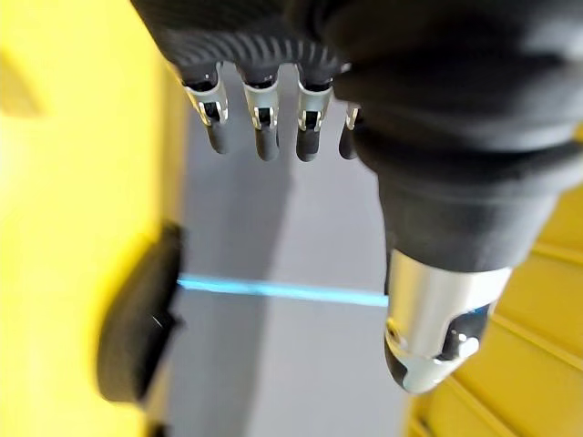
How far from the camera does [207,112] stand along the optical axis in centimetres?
15.4

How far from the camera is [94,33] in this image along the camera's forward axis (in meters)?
0.187

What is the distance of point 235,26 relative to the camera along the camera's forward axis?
7.2 cm

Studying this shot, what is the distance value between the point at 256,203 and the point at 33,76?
52.2 centimetres

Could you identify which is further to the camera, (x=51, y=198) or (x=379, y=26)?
(x=51, y=198)

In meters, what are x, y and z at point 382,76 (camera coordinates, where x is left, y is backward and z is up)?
(-0.016, -0.054, 0.029)

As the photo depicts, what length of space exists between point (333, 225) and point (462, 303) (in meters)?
0.635

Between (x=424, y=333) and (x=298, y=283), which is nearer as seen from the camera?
(x=424, y=333)

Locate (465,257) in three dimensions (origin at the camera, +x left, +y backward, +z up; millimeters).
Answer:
(-38, -63, -7)

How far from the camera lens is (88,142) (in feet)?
0.672

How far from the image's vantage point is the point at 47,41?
0.145 m

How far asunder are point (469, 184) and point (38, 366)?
0.265 meters

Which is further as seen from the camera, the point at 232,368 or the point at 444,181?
the point at 232,368

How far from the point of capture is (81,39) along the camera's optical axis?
0.174m

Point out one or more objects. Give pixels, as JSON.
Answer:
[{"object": "housing", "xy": [138, 329]}]

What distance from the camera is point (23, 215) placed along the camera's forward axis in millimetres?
149

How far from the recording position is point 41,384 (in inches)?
7.38

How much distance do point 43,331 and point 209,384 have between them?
0.637 m
